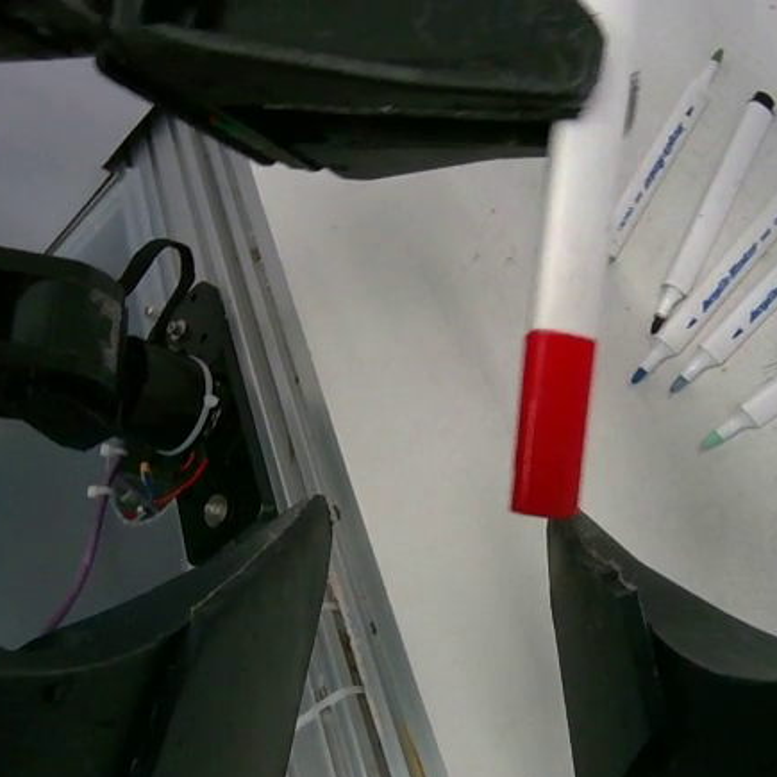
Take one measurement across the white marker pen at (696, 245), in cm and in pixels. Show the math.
True size ≈ 11.1 cm
Opposite edges: (656, 330), (768, 95)
Size in the image = √((768 − 656)² + (330 − 95)²) = 260 px
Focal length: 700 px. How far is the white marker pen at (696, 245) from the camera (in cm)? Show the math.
Depth = focal length × true size ÷ size in the image = 700 × 11.1 ÷ 260 = 29.9 cm
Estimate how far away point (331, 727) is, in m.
0.35
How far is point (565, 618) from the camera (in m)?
0.13
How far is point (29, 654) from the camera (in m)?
0.07
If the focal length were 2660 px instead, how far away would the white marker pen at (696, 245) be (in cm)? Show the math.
Depth = focal length × true size ÷ size in the image = 2660 × 11.1 ÷ 260 = 113.6 cm
